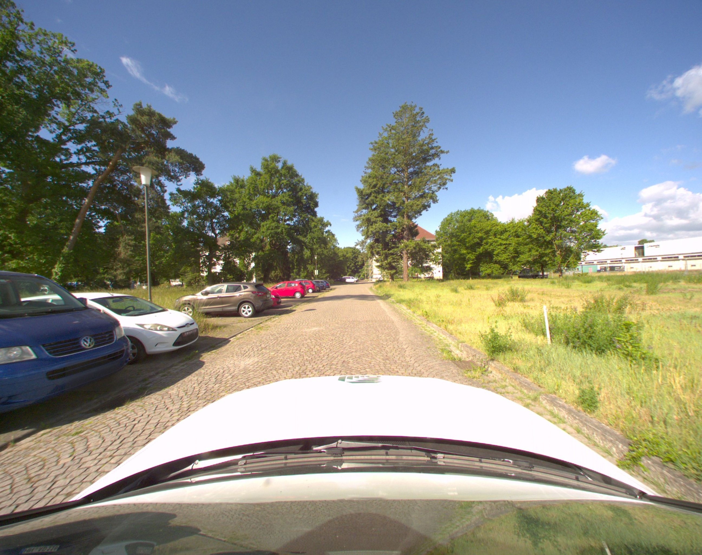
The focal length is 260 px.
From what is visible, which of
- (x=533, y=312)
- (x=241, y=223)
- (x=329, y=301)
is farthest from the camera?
(x=241, y=223)

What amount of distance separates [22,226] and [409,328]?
34.5 m

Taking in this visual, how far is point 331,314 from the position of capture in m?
11.2

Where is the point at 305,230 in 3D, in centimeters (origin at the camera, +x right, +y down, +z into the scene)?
(-1001, -887, 5216)

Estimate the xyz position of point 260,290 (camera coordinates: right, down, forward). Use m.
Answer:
(-4.39, 0.68, 12.17)

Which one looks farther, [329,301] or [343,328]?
[329,301]

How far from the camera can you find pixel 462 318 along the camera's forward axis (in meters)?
8.69

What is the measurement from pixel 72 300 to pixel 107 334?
4.03 ft

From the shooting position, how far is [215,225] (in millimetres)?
42021

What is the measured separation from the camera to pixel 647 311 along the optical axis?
27.8 ft

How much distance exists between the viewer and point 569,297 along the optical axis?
14537mm

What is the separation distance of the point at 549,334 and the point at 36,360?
7568mm

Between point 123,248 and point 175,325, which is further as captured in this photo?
point 123,248

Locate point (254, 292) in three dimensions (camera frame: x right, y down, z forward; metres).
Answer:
(-4.58, 0.76, 11.91)

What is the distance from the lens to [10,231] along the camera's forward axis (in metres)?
22.9

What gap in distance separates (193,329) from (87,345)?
2.77 m

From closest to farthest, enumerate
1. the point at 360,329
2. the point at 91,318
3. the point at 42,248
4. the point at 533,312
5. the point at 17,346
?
the point at 17,346 < the point at 91,318 < the point at 360,329 < the point at 533,312 < the point at 42,248

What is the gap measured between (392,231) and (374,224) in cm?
321

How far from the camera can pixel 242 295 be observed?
11.8m

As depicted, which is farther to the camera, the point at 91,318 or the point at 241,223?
the point at 241,223

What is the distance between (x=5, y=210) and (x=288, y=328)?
103 feet

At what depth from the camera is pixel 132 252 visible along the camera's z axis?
26334mm

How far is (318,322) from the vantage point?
30.9ft
